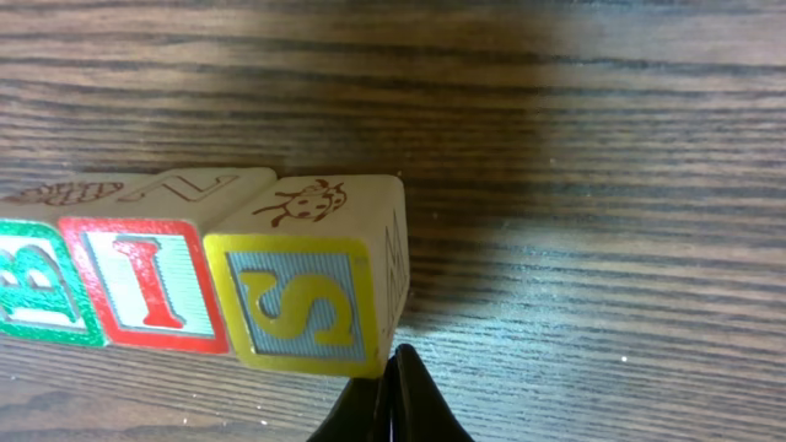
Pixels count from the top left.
Aligning the TCP with the yellow-faced cube requires a shift to the left.
Aligning the TCP with the green-edged block requires a shift to the left.
The gripper's vertical error to the green-edged block, expressed in its own frame, is 1.9cm up.
